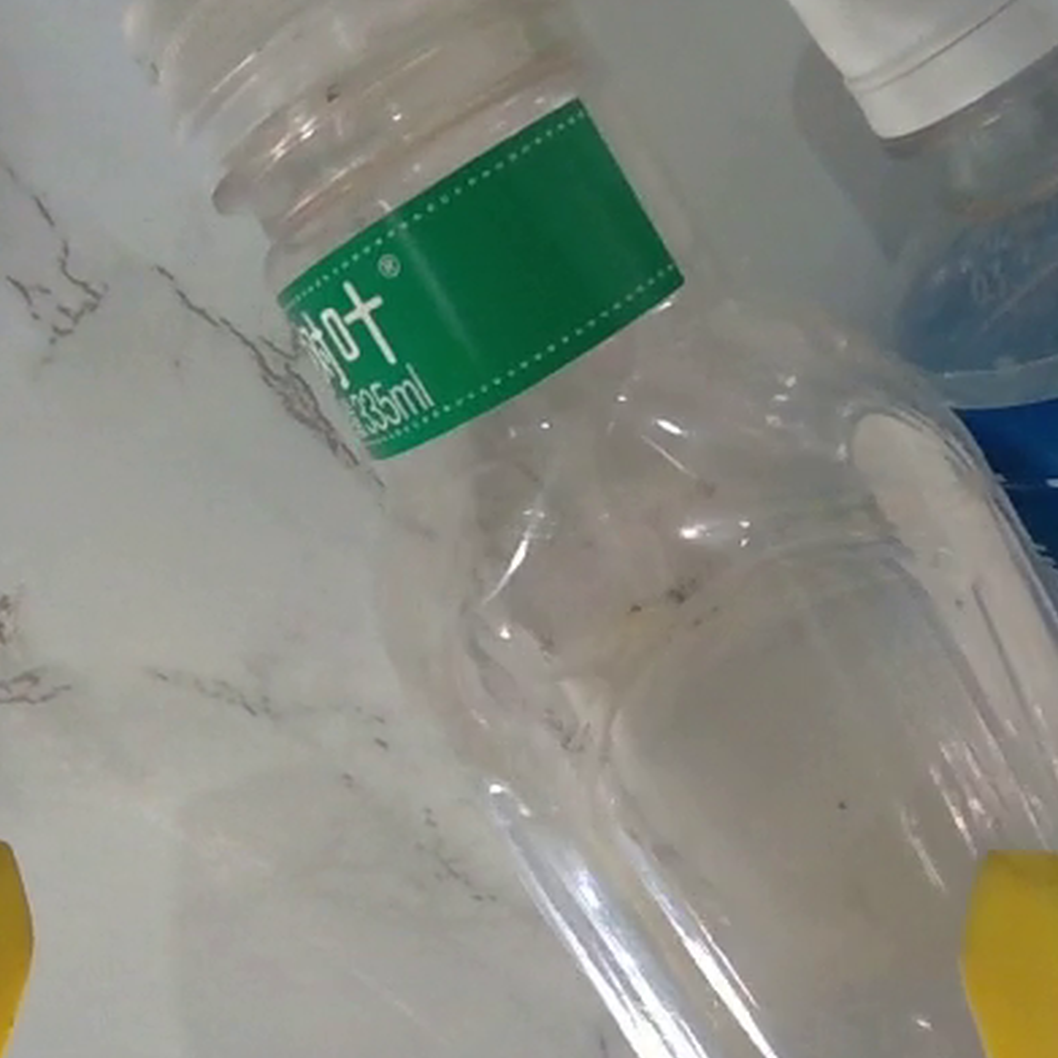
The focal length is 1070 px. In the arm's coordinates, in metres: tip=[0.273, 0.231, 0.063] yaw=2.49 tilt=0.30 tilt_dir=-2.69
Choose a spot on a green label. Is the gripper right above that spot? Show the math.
Green label: at (529, 258)
Where the gripper would land: (449, 707)
Gap right in the image ≈ 0.004 m
Gap up in the image ≈ 0.056 m
Image right, in the arm's axes = (cos(yaw), sin(yaw)) = (cos(2.49), sin(2.49)) = (-0.795, 0.606)
Image up, in the arm's axes = (-sin(yaw), cos(yaw)) = (-0.606, -0.795)
Move = gap right × image right + gap up × image up = 0.004 × (-0.795, 0.606) + 0.056 × (-0.606, -0.795) = (-0.037, -0.042) m
New position = tip + move = (0.273, 0.231) + (-0.037, -0.042) = (0.236, 0.189) m
Length of the move = √((-0.037)² + (-0.042)²) = 0.056 m
Lined up (within 0.02 m)? 0.056 ≥ 0.02, so no
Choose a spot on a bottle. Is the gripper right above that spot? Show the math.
Bottle: at (734, 637)
Where the gripper would land: (449, 707)
Gap right in the image ≈ 0.021 m
Gap up in the image ≈ 0.024 m
Image right, in the arm's axes = (cos(yaw), sin(yaw)) = (cos(2.49), sin(2.49)) = (-0.795, 0.606)
Image up, in the arm's axes = (-sin(yaw), cos(yaw)) = (-0.606, -0.795)
Move = gap right × image right + gap up × image up = 0.021 × (-0.795, 0.606) + 0.024 × (-0.606, -0.795) = (-0.031, -0.006) m
New position = tip + move = (0.273, 0.231) + (-0.031, -0.006) = (0.242, 0.225) m
Length of the move = √((-0.031)² + (-0.006)²) = 0.032 m
Lined up (within 0.02 m)? 0.032 ≥ 0.02, so no
